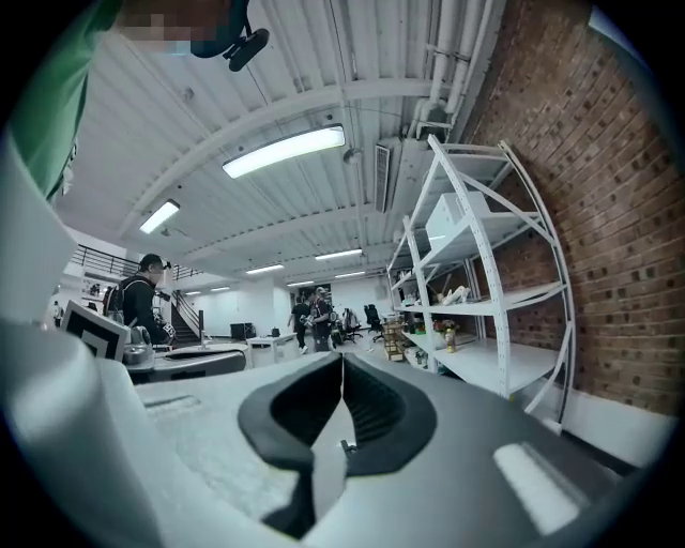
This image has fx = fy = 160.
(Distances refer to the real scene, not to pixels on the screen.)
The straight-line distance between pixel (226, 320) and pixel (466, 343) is six hundred sixty-two centimetres.
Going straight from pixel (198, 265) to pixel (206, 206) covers two hundred eighty centimetres.
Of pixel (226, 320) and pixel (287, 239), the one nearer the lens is pixel (287, 239).
